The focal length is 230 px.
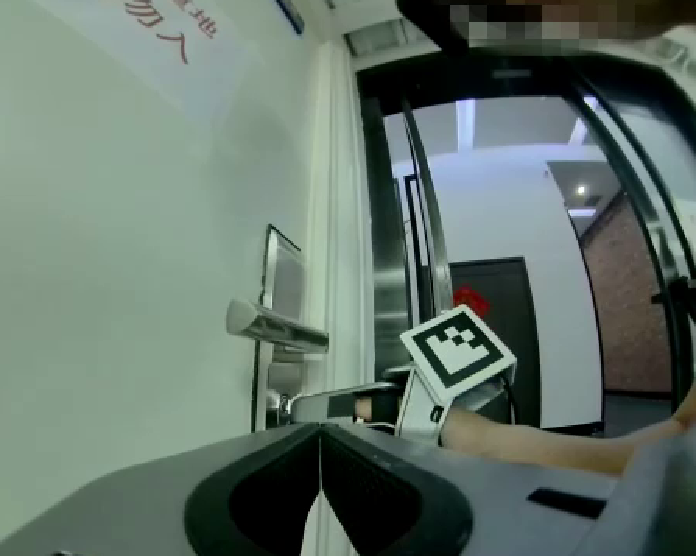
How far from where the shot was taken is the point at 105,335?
0.286 ft

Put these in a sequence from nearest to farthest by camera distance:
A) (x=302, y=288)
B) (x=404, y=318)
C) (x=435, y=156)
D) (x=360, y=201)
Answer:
1. (x=302, y=288)
2. (x=360, y=201)
3. (x=404, y=318)
4. (x=435, y=156)

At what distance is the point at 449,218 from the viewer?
360.6 centimetres

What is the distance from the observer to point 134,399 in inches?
3.71

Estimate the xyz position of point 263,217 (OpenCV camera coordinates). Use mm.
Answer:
(-92, -70, 252)

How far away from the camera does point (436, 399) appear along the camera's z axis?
0.14 metres

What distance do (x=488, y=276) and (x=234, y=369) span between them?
4.23 meters

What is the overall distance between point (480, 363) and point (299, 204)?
29.6 cm

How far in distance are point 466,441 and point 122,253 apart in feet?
0.85

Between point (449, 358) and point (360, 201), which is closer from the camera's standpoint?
point (449, 358)

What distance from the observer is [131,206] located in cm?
11.3

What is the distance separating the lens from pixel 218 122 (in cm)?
19.6

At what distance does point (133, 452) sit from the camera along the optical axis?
0.266ft

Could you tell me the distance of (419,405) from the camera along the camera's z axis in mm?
143

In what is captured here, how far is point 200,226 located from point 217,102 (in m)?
0.14

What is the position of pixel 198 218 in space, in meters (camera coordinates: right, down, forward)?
(-0.118, -0.051, 0.167)

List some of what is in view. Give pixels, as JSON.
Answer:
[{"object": "white door", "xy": [45, 259]}]

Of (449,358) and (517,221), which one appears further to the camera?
(517,221)
